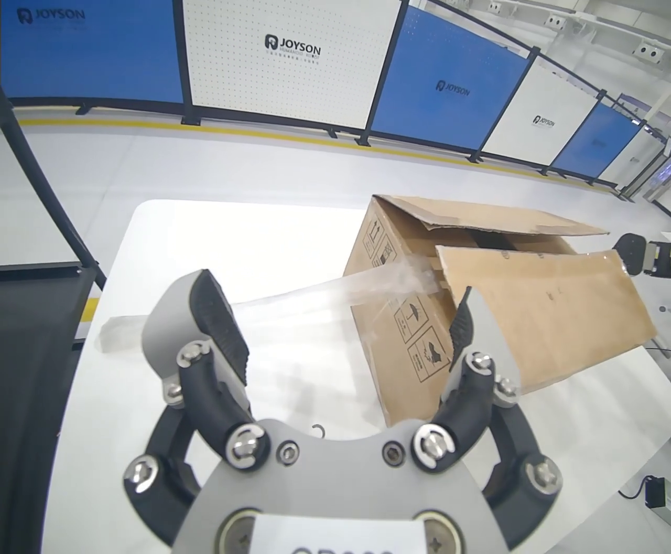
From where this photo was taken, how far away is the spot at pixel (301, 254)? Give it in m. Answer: 0.433 m.
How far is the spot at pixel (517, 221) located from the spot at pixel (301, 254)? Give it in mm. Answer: 310 mm.
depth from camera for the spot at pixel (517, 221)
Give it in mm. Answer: 267 mm.
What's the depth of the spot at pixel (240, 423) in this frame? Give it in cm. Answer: 6.7 cm.
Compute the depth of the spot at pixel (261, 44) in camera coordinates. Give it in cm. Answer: 170.6 cm.
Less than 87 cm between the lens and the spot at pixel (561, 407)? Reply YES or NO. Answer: YES.
